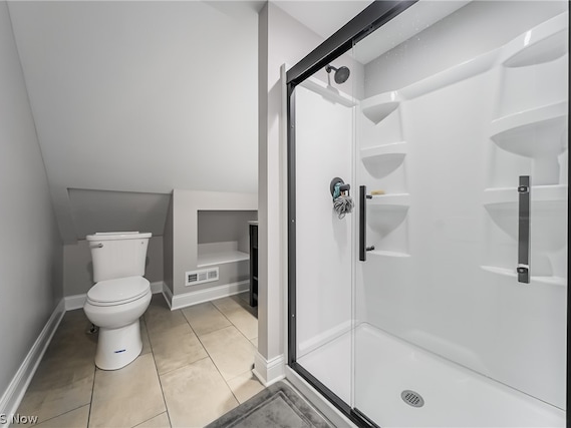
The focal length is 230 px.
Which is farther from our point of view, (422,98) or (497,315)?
(422,98)

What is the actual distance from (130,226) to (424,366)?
9.56ft

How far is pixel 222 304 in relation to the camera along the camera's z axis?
247 centimetres

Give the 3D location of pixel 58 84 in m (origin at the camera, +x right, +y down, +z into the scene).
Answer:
(-1.35, -0.78, 1.48)

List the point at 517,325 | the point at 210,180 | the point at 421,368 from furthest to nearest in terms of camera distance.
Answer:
the point at 210,180 → the point at 421,368 → the point at 517,325

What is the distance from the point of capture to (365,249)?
165cm

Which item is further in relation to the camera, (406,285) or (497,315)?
(406,285)

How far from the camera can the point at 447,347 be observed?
1.38m

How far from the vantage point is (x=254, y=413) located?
1.13 m

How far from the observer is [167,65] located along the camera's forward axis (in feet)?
5.04

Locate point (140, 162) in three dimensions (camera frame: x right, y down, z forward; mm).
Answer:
(-1196, -430, 2013)

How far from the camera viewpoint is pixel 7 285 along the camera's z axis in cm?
125

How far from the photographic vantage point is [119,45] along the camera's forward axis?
1393 mm

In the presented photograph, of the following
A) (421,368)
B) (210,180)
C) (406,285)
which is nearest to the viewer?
(421,368)

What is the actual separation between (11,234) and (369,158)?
7.10 ft

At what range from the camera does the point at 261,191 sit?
141 cm

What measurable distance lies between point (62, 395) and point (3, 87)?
1.59m

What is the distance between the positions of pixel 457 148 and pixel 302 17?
4.21 ft

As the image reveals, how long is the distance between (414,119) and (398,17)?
641 mm

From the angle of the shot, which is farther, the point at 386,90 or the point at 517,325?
the point at 386,90

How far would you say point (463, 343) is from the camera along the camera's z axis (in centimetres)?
131

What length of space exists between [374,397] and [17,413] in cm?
175

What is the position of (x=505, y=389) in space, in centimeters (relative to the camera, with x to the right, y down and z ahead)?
(116, 92, 114)
